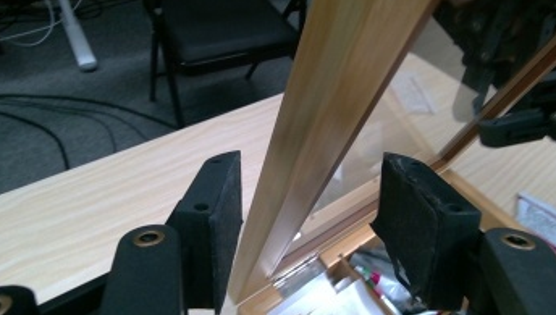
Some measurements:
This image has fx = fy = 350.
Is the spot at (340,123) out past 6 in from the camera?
no
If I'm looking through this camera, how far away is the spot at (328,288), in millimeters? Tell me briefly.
The estimated depth of the spot at (328,288) from the camera is 235 mm.
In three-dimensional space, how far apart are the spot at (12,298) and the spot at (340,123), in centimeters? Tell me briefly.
The estimated distance from the spot at (340,123) to the spot at (12,298) is 7.2 cm.
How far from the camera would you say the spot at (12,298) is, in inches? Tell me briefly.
The camera is separated from the spot at (12,298) by 2.2 in.
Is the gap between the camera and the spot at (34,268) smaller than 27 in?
yes
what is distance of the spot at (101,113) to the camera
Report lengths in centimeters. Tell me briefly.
The spot at (101,113) is at a depth of 134.3 cm.
